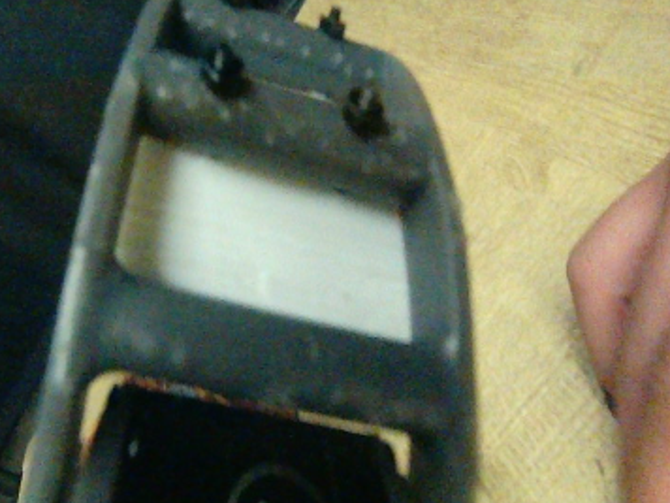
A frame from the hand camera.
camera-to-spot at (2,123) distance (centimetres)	54
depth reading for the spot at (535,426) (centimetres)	23
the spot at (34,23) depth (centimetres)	52
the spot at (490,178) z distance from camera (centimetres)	30
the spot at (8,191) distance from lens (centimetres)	57
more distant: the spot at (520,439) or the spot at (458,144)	spot at (458,144)
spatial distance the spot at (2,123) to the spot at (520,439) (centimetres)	58
